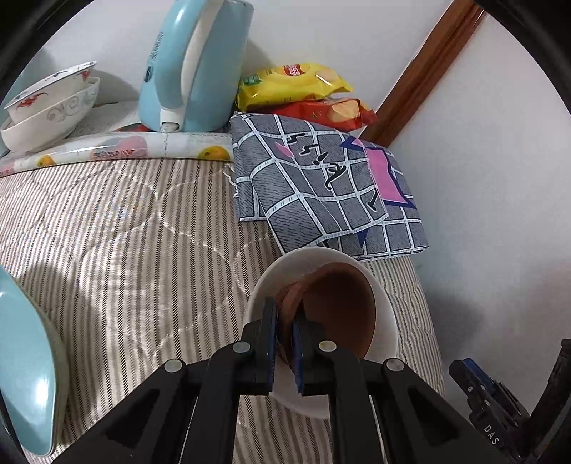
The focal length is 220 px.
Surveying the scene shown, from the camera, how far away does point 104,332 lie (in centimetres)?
12.1

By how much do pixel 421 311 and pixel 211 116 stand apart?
1.296ft

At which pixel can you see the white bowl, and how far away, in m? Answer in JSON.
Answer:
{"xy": [387, 321], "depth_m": 0.158}

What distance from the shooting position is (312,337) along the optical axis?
0.083 m

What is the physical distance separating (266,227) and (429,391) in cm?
20.4

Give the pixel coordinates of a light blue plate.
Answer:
[24,374]

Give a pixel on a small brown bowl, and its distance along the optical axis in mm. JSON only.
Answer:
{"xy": [338, 307], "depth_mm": 125}

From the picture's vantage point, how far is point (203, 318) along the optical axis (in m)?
0.162

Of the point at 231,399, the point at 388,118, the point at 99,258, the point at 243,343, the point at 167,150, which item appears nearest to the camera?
the point at 231,399

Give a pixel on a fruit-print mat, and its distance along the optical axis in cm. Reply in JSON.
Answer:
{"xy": [117, 151], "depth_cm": 18.4}

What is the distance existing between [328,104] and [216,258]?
0.257 meters

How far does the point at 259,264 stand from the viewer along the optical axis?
204 millimetres

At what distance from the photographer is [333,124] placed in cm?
25.5

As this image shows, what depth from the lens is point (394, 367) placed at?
0.061m

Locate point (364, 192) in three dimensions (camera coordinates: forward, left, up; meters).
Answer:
(0.263, -0.107, 0.071)

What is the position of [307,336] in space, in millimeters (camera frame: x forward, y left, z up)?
(83, -10, -36)

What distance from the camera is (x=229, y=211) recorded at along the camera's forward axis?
22.3 centimetres

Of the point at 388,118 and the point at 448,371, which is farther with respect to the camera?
the point at 388,118

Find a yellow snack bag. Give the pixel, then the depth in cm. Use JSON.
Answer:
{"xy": [293, 84], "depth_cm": 26.2}

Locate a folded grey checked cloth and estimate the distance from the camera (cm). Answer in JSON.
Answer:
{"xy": [321, 192], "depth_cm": 22.9}

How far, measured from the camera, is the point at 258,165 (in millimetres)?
191

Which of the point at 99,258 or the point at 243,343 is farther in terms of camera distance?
the point at 99,258

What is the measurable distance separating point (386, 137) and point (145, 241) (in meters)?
0.548
